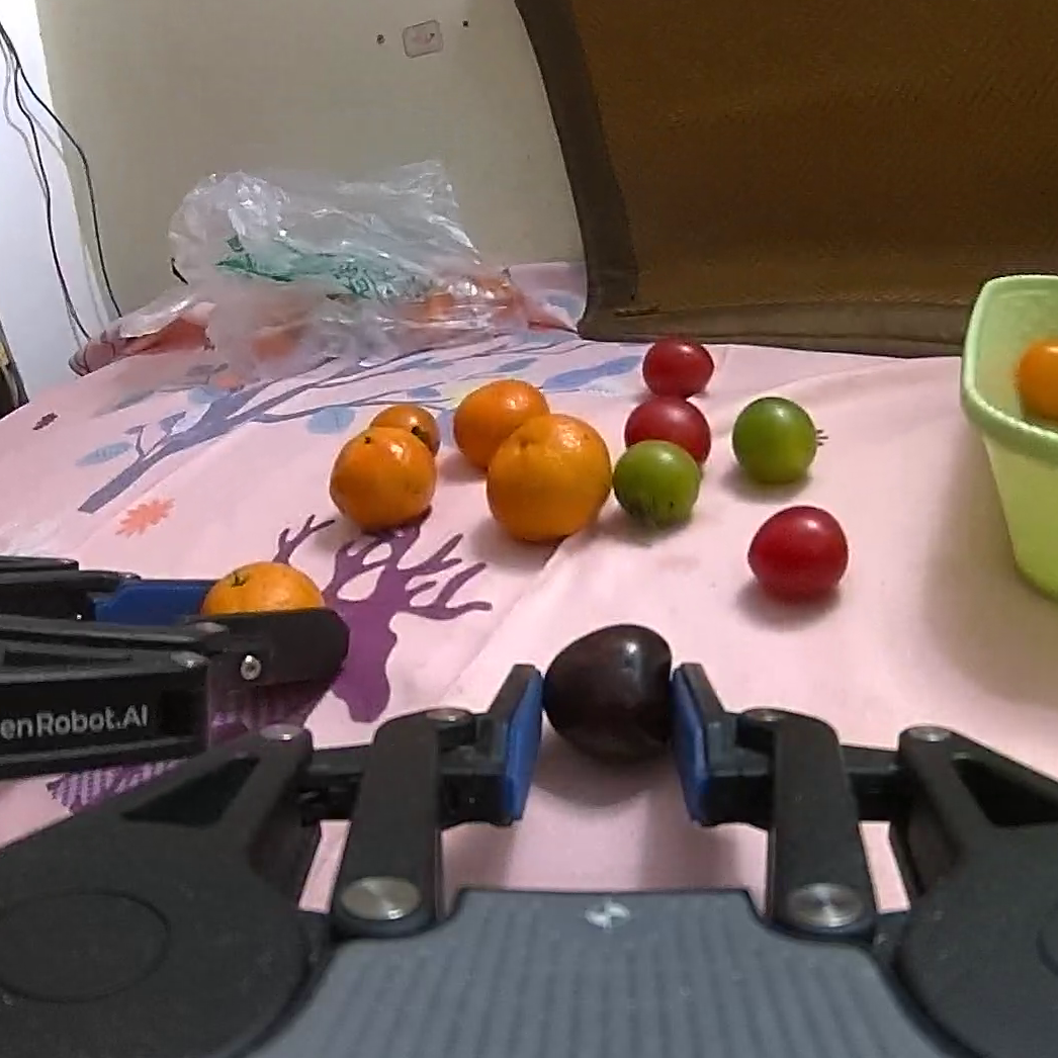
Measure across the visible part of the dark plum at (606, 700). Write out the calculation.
Real span ~ 2.6 cm
Endpoints: (606, 760), (608, 626)
Span in the image = sqrt((608 - 606)**2 + (760 - 626)**2) = 134 px
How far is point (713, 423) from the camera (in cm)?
29.8
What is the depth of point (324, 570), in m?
0.248
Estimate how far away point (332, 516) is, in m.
0.283
